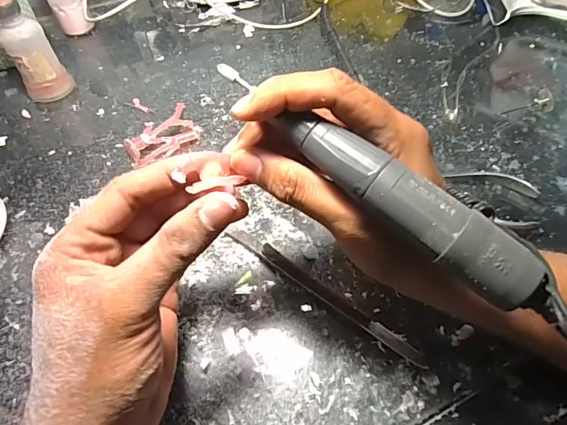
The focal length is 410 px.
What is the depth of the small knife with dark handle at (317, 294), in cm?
28.1
